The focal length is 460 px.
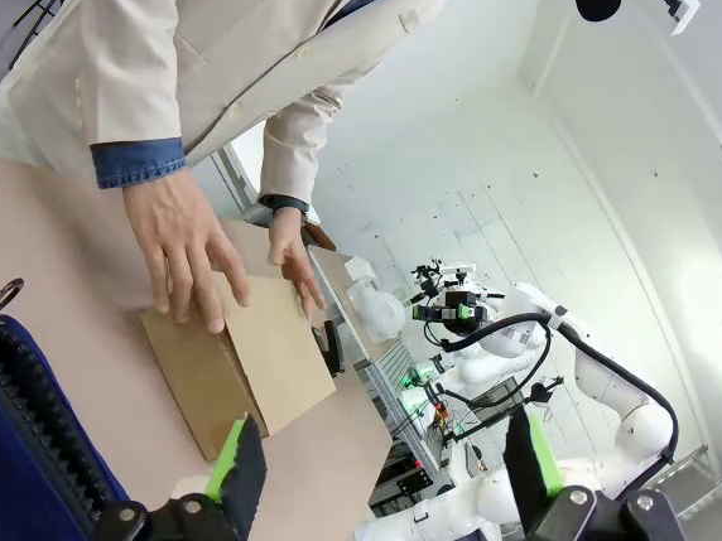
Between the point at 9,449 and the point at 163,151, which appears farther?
the point at 163,151

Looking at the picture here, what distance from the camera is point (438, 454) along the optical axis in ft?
6.544

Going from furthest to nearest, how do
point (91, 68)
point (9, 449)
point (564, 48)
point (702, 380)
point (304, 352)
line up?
1. point (702, 380)
2. point (564, 48)
3. point (304, 352)
4. point (91, 68)
5. point (9, 449)

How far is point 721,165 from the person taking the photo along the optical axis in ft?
5.327

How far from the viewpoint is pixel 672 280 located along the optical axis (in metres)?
2.635

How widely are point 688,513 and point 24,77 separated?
12.368 ft

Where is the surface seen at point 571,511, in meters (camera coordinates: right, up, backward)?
(0.047, -0.053, -0.085)

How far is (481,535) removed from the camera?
6.075 ft

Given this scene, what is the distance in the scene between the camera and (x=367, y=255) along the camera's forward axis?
3.357 meters

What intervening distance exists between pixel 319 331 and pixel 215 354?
53.8cm

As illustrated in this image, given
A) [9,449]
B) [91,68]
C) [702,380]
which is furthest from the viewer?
[702,380]

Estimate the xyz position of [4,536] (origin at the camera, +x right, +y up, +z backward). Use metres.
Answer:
(-0.207, -0.153, -0.172)

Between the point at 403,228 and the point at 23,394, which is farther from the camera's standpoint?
the point at 403,228

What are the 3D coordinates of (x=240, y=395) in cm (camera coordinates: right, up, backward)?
(-12.1, -12.5, -43.5)

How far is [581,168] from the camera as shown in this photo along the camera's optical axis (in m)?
3.074

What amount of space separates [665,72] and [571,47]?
766 millimetres

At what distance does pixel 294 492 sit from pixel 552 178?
3117mm

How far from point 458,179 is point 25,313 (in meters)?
3.168

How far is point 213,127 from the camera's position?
1.951ft

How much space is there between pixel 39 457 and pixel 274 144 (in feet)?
2.063

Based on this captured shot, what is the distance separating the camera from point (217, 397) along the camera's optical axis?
17.41 inches

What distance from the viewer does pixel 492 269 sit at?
3.214 metres
